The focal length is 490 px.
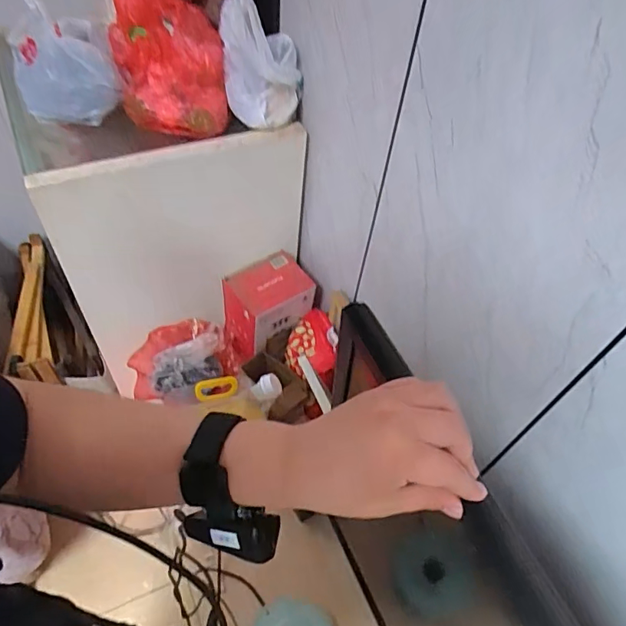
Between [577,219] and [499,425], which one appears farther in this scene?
[499,425]

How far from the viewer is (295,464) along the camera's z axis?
310 millimetres

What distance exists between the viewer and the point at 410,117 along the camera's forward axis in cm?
66.9

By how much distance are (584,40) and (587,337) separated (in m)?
0.264

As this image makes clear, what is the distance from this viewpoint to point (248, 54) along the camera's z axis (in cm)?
90.4

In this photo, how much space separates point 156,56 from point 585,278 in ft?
2.834

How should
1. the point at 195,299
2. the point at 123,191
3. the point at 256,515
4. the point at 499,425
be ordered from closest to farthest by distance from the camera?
the point at 256,515
the point at 499,425
the point at 123,191
the point at 195,299

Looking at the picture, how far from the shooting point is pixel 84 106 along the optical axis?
0.945 meters

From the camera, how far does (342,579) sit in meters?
0.950

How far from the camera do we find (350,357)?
475 mm

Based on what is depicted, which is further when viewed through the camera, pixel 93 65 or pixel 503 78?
pixel 93 65

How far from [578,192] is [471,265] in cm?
20.2

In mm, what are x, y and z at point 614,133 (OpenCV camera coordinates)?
(250, -148, 420)

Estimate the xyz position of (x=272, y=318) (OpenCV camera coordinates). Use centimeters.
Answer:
(-8.9, 1.4, 106.9)

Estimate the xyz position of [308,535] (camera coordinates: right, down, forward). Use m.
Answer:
(-0.011, 0.456, 0.982)

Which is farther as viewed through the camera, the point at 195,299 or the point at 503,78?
the point at 195,299

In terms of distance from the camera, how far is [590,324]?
0.485 meters

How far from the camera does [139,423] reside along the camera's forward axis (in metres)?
0.356

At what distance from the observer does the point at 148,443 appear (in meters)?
0.353

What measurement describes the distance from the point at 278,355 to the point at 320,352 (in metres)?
0.132

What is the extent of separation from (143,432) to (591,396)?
1.453 ft

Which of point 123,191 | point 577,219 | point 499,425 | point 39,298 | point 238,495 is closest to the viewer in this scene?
point 238,495

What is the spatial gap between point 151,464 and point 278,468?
0.104 metres
